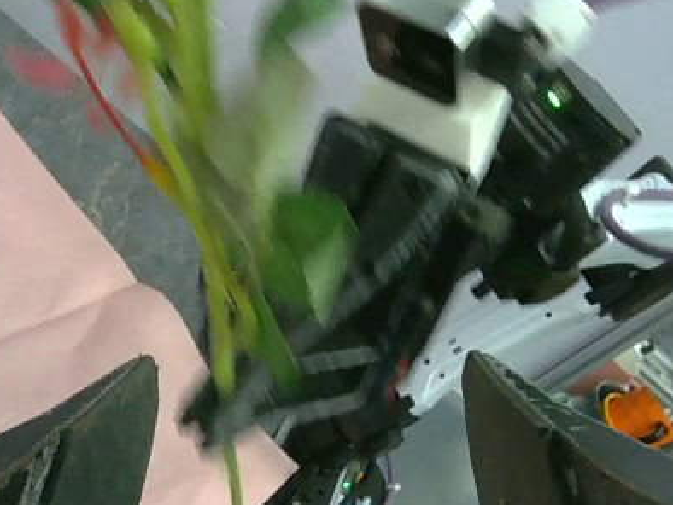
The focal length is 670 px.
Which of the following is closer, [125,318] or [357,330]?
[357,330]

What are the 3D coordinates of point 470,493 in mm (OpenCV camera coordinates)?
(168, 303, 829)

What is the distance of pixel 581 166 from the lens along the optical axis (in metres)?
0.302

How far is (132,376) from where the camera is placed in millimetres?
124

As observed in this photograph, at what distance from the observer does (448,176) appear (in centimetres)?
24.1

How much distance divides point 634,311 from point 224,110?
0.536 meters

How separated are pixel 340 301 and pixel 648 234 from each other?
1.061ft

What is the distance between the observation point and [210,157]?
15.1 cm

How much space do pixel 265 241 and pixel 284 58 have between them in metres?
0.044

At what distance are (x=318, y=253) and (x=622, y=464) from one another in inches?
3.78

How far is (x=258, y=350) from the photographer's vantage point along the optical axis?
0.694 ft

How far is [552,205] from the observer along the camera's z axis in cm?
31.8

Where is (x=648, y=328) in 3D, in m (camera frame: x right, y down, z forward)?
(0.396, 0.097, 0.855)

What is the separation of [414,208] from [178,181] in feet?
0.340

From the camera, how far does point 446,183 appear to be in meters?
0.238

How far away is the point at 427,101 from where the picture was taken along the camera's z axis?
25.7 cm

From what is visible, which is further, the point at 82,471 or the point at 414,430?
the point at 414,430

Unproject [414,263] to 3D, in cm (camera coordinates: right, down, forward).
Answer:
(2.9, 0.4, 25.4)

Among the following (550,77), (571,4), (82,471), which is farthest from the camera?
(550,77)

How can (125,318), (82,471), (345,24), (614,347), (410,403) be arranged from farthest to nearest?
1. (614,347)
2. (345,24)
3. (125,318)
4. (410,403)
5. (82,471)

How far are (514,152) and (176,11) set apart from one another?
0.211m

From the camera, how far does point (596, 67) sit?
734 millimetres

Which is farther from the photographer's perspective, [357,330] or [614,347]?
[614,347]
